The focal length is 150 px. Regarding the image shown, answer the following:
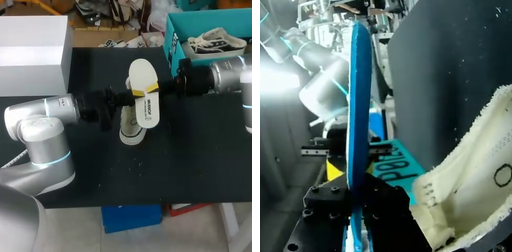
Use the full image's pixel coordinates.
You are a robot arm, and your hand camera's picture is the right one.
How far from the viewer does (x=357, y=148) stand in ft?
0.26

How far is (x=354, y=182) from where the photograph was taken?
83 millimetres

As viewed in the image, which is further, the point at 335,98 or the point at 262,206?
the point at 262,206

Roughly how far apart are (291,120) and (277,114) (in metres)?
0.65

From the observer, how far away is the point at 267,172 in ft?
7.68

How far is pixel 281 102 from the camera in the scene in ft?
9.87

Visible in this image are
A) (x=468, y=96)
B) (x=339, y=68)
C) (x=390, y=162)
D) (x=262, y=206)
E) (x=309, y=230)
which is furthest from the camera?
(x=262, y=206)

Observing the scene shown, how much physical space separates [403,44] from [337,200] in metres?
0.43

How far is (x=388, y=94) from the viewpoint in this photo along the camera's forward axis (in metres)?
1.27

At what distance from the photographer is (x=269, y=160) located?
2.33 meters

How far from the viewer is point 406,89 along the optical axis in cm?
45.6

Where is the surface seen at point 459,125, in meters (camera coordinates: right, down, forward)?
(0.117, 0.001, 0.211)

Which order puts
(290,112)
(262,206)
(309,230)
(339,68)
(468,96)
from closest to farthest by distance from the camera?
(309,230), (468,96), (339,68), (262,206), (290,112)

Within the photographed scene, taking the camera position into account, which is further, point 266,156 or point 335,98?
point 266,156

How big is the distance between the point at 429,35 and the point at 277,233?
3511mm

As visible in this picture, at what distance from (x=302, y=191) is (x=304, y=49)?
3824 millimetres

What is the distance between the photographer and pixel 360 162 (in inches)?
3.21

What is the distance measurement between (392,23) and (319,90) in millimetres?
2930

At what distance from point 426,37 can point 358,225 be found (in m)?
0.31

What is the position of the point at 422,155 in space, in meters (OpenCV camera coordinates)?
(0.100, 0.078, 0.389)

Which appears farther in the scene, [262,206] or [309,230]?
[262,206]

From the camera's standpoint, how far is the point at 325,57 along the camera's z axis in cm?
34.0

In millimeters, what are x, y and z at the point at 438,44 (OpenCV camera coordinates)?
(98, -138, 218)
